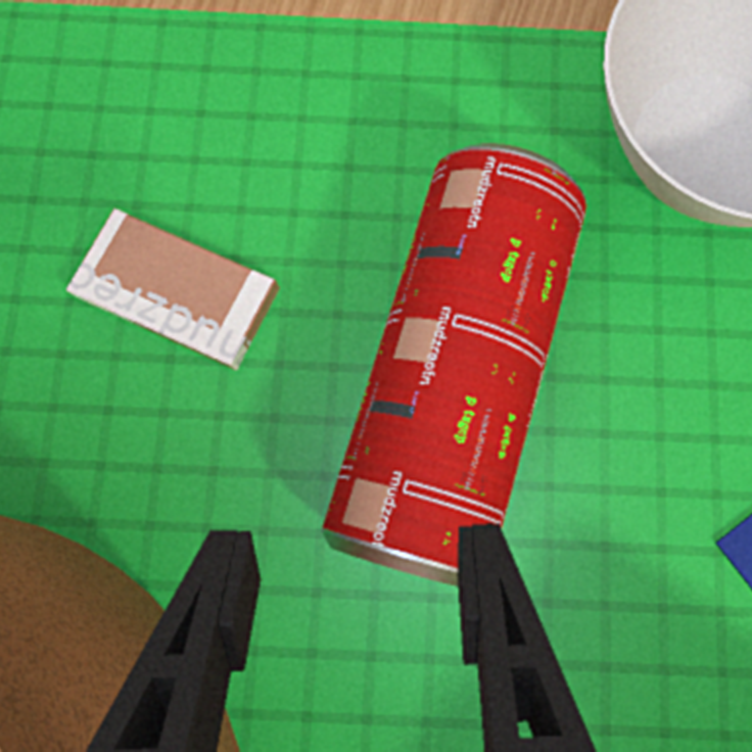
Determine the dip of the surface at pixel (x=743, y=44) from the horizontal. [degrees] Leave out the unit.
62

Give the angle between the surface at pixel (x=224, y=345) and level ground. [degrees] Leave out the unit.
2

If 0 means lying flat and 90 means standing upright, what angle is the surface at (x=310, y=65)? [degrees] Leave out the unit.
0

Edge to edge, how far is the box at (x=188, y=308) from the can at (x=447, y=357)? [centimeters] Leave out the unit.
4.7

